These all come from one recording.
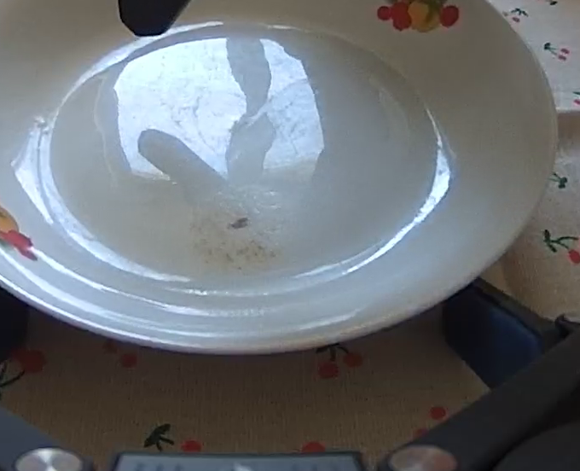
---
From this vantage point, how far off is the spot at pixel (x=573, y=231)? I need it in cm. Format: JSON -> {"estimate_cm": 17.8}
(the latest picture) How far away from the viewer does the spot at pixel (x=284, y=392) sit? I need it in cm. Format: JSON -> {"estimate_cm": 14.4}
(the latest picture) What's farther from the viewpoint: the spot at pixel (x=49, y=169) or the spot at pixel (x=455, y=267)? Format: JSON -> {"estimate": "spot at pixel (x=49, y=169)"}
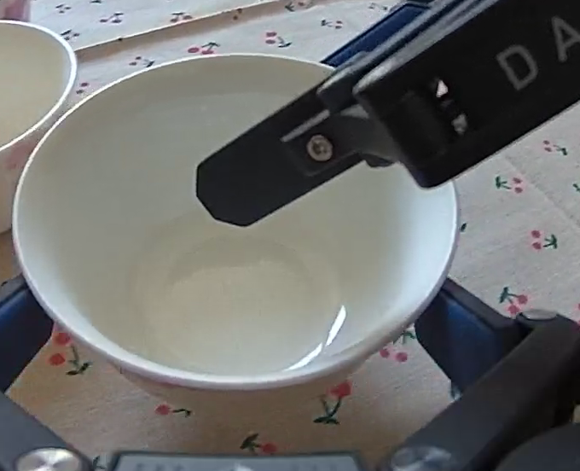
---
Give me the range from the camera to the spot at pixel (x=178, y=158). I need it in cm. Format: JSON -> {"estimate_cm": 17.7}
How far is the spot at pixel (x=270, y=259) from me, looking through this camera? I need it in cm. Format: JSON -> {"estimate_cm": 17.0}
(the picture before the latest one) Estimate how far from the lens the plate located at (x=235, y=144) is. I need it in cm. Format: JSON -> {"estimate_cm": 18.3}
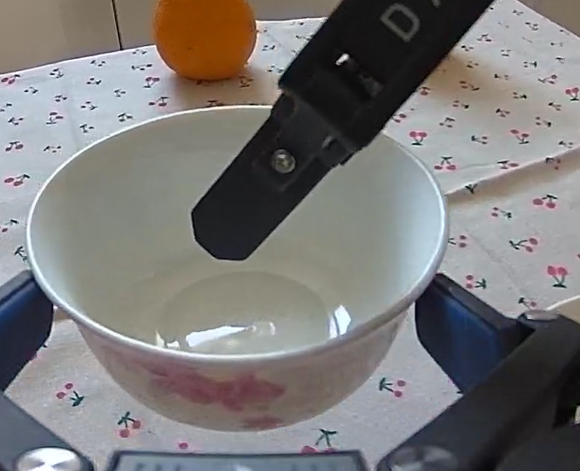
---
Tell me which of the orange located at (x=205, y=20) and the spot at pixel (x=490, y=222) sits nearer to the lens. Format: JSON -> {"estimate": "spot at pixel (x=490, y=222)"}
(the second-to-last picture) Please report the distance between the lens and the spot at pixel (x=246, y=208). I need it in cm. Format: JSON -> {"estimate_cm": 12.0}
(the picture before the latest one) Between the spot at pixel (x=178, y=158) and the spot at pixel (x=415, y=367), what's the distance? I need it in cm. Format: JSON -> {"estimate_cm": 10.3}
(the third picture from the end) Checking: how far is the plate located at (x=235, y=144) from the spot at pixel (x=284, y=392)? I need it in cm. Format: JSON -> {"estimate_cm": 7.5}
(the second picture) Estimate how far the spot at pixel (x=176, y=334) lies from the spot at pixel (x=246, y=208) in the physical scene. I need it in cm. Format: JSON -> {"estimate_cm": 5.0}
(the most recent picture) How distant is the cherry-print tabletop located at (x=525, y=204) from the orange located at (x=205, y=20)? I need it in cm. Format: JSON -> {"estimate_cm": 26.4}
